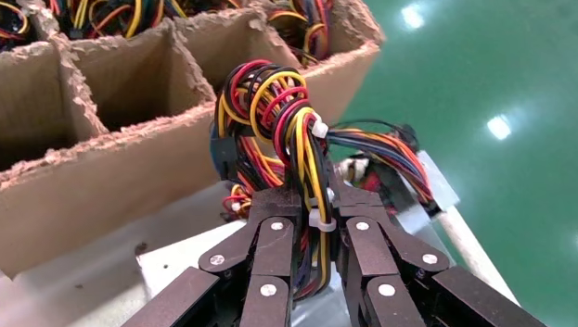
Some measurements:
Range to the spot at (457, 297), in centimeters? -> The picture puts the spot at (457, 297) at a depth of 8.9 cm.
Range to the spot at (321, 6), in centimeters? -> The picture puts the spot at (321, 6) at a depth of 39.5 cm.
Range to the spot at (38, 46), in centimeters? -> The picture puts the spot at (38, 46) at a depth of 29.2 cm.
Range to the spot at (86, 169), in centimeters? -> The picture puts the spot at (86, 169) at a depth of 26.4 cm.
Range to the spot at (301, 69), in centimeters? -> The picture puts the spot at (301, 69) at a depth of 37.9 cm.
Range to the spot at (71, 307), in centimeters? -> The picture puts the spot at (71, 307) at a depth of 42.8 cm.
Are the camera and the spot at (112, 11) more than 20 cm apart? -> Yes.
